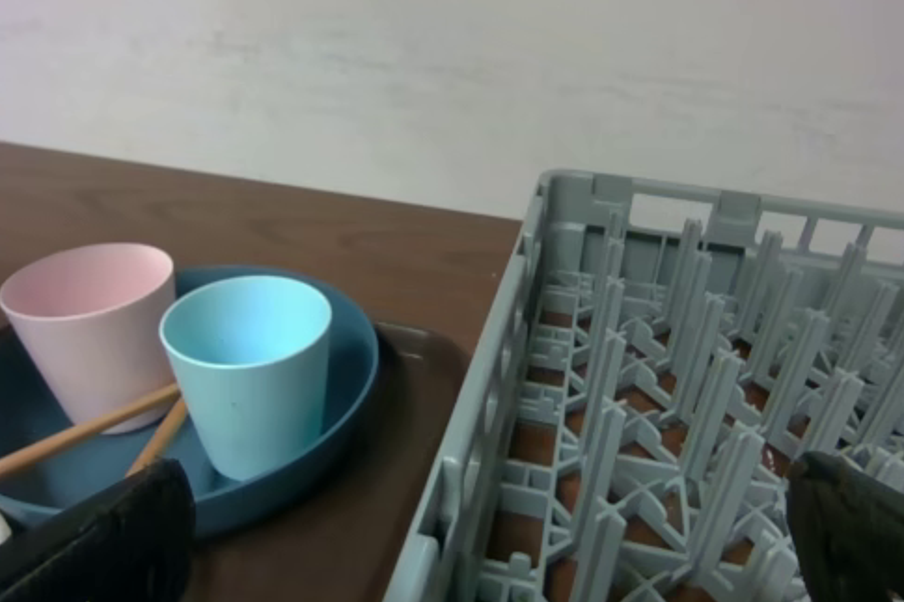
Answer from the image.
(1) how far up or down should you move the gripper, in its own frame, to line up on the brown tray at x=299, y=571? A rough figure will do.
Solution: down by 15 cm
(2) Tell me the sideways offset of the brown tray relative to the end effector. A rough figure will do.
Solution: left by 8 cm
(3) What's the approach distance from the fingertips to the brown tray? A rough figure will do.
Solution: 12 cm
